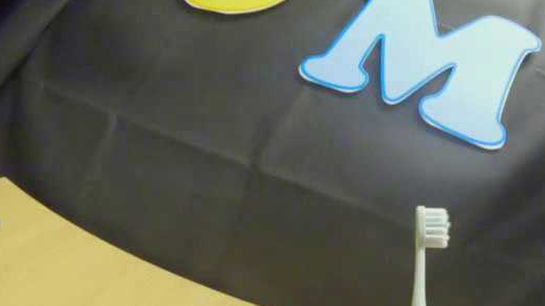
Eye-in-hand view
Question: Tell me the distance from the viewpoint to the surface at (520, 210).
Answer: Looks like 51.1 centimeters.

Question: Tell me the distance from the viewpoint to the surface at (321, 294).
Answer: Looks like 58.2 centimeters.

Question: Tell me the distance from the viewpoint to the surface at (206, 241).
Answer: Looks like 63.1 centimeters.

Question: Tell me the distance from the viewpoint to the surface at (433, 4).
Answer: Looks like 59.5 centimeters.

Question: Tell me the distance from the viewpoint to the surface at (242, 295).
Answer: Looks like 61.0 centimeters.

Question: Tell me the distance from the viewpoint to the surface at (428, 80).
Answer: Looks like 58.5 centimeters.

